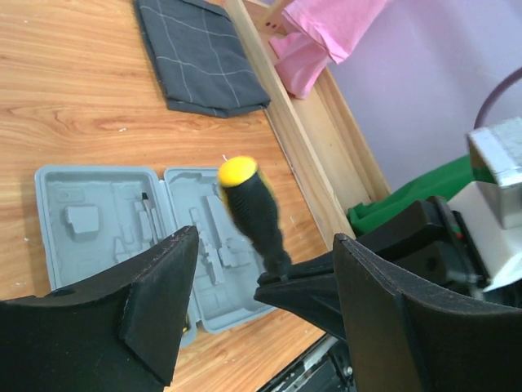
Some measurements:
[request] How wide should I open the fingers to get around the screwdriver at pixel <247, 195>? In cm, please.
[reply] ~2.1 centimetres
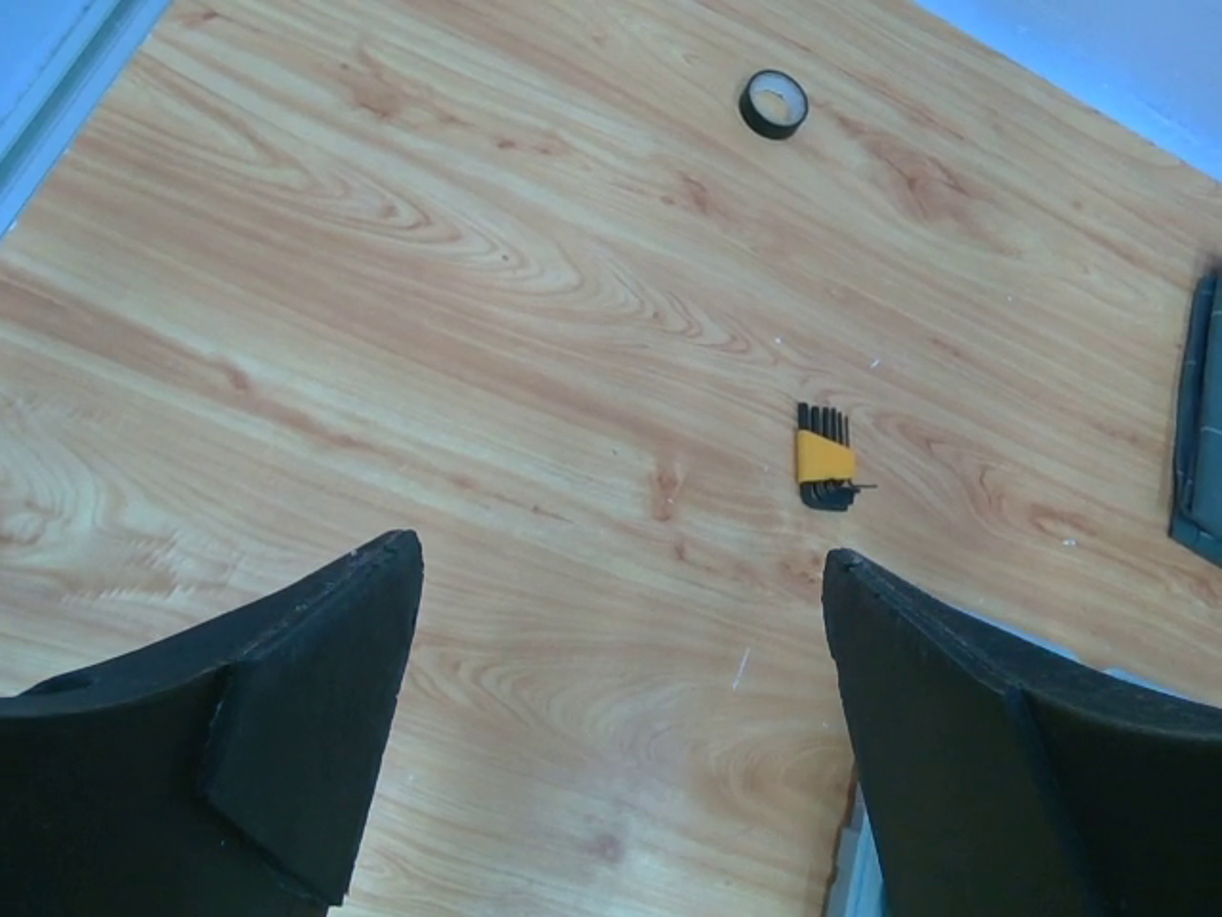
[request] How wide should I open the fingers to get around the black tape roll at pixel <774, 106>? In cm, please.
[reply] ~4.3 centimetres
